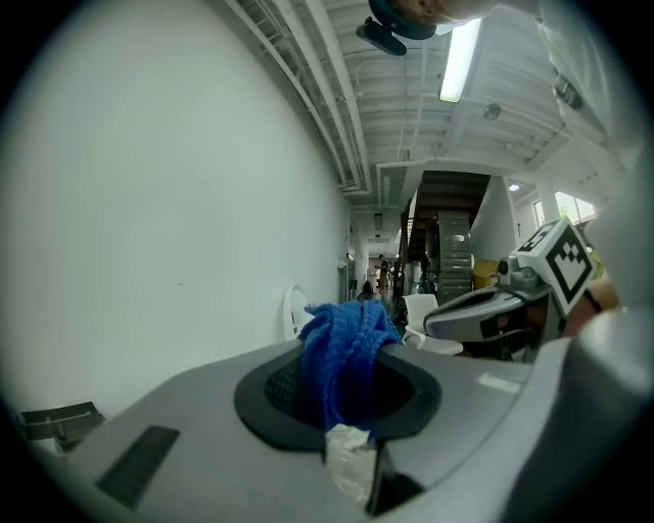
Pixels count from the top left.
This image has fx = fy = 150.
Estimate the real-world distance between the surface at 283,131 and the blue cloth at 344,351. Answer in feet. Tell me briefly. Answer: ~4.7 ft
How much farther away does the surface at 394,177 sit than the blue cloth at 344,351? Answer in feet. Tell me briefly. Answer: About 7.3 ft further away.
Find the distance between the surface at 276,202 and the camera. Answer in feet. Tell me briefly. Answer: Around 3.2 ft.
